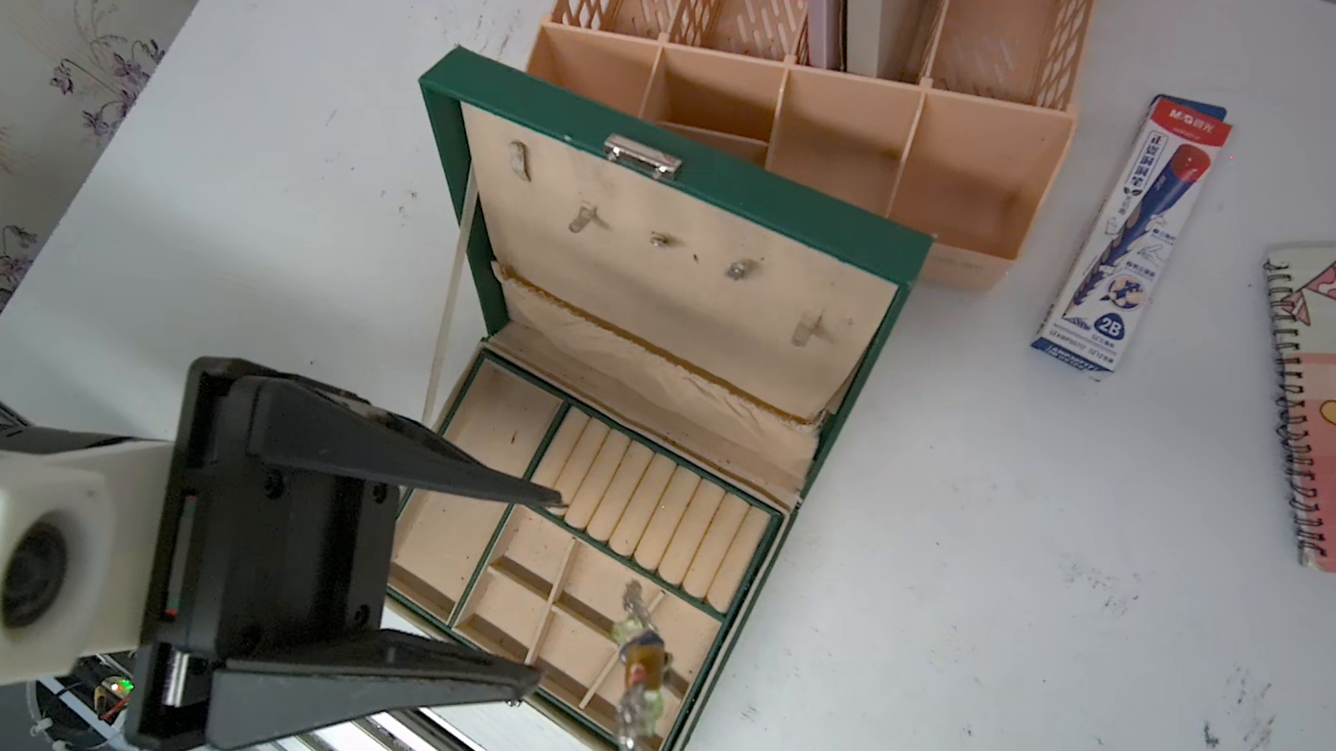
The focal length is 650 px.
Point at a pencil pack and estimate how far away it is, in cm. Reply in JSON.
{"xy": [1130, 234], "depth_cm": 41.9}
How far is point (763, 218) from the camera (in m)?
0.247
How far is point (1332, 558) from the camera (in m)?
0.376
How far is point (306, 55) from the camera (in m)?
0.558
